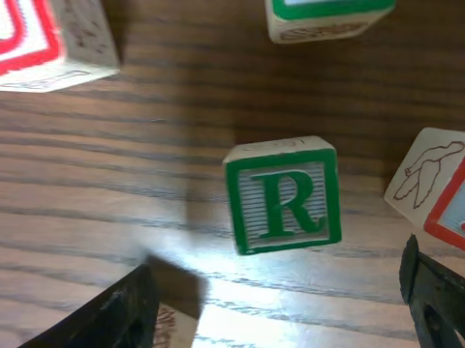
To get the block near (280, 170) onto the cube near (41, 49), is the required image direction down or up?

Up.

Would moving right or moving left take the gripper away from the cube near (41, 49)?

Right.

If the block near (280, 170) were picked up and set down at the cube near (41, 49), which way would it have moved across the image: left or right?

Left.

